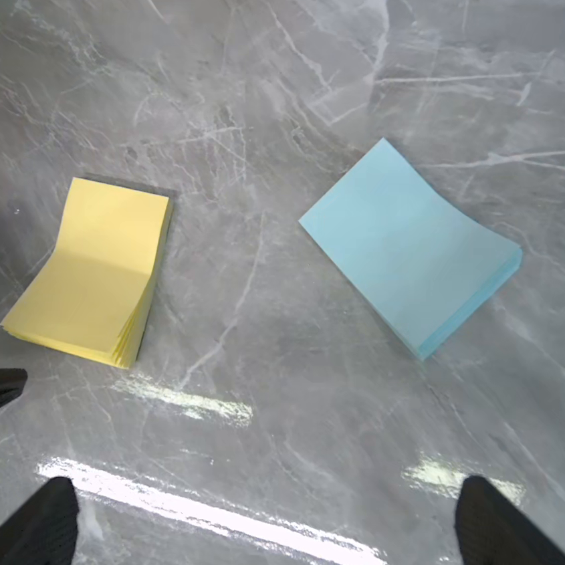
The actual length of the blue page at 421,260 is close to 7.6 centimetres.
The real width of the blue page at 421,260 is roughly 5.2 centimetres.
The photo places the blue page at 421,260 at a depth of 18.7 centimetres.
